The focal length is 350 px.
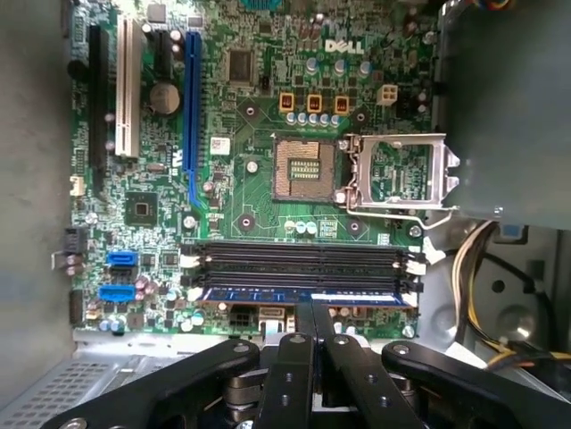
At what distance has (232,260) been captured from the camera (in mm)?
239

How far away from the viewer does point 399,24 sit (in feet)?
0.772

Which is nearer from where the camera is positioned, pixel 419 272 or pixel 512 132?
pixel 512 132

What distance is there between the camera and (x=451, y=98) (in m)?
0.236

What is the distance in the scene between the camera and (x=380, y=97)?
231 millimetres

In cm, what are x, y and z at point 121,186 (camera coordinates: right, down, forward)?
(-11.2, -2.2, 23.8)

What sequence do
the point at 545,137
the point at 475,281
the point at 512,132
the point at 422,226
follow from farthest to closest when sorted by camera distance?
the point at 475,281 → the point at 422,226 → the point at 512,132 → the point at 545,137

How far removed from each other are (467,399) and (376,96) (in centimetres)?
19.7

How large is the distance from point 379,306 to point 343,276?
0.035 m

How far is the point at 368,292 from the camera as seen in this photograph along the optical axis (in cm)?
24.2

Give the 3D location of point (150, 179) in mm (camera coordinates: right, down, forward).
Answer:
(-92, -27, 239)

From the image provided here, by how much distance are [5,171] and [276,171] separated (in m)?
0.152

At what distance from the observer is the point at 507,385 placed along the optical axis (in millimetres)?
88

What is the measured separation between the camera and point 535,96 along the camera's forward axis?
15.7cm

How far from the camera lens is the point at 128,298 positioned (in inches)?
9.43

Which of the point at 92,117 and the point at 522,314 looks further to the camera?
the point at 522,314

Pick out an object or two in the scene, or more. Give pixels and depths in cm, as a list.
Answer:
- outermost motherboard (260,191): 24.2 cm
- ram (268,293): 23.4 cm

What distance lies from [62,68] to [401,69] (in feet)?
0.734
